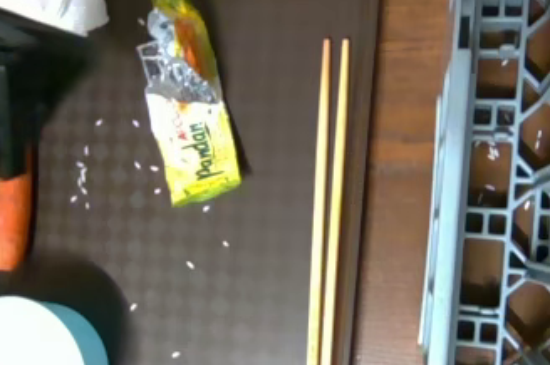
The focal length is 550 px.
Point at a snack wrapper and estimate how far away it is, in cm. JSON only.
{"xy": [183, 91], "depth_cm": 38.1}
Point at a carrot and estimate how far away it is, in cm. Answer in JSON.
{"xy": [4, 248], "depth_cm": 40.3}
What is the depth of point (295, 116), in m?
0.374
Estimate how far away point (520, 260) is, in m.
0.331
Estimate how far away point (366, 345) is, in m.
0.364
